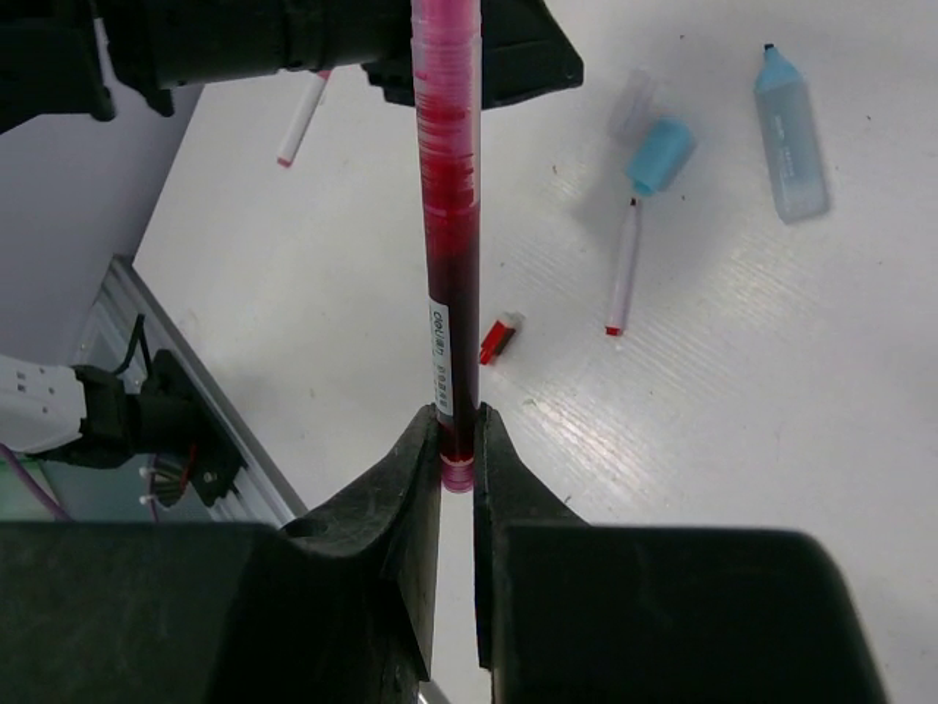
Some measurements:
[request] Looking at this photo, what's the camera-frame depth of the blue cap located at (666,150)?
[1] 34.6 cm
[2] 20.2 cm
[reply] 1
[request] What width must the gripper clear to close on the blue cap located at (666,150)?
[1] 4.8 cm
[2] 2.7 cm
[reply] 2
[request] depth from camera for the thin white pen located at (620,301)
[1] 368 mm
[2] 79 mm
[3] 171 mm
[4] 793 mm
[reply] 1
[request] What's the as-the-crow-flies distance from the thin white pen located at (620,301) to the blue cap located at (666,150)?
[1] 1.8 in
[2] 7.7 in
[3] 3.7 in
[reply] 3
